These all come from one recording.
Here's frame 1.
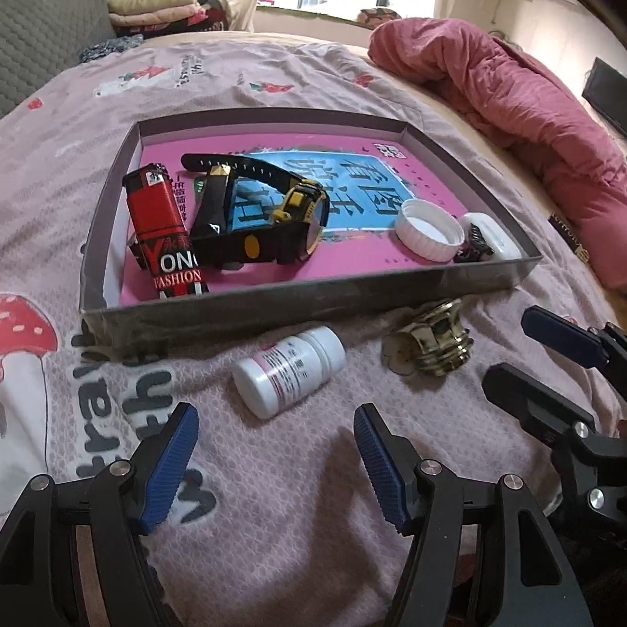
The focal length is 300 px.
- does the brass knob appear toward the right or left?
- Right.
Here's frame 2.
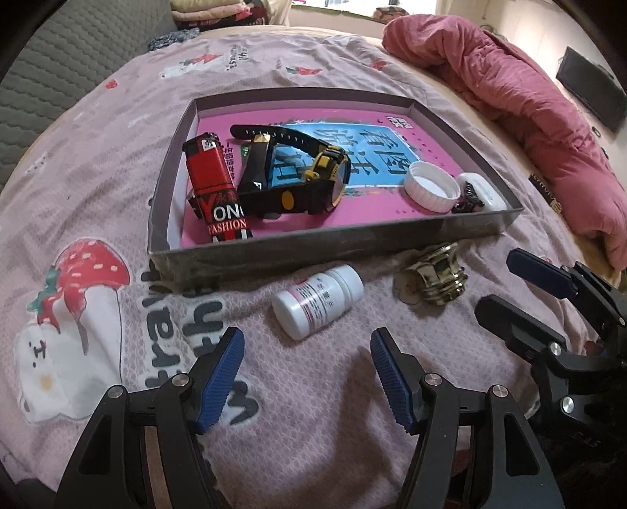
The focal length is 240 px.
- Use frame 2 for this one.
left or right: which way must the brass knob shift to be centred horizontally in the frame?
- Left.
